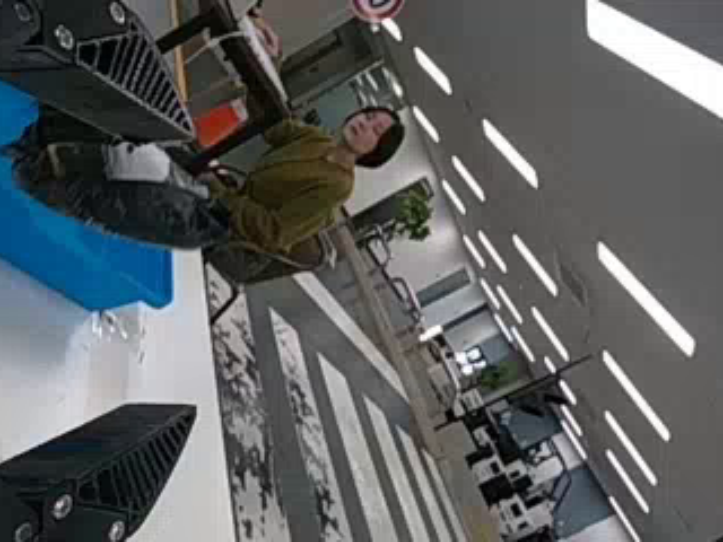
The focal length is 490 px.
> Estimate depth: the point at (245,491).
That's 2.05m.
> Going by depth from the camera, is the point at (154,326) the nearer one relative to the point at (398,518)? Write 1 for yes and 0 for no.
1
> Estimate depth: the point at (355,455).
Depth: 3.64m.
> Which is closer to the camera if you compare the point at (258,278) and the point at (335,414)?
The point at (258,278) is closer.
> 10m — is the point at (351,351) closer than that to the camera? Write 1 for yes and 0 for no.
1
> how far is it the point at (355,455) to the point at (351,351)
approx 1.73m
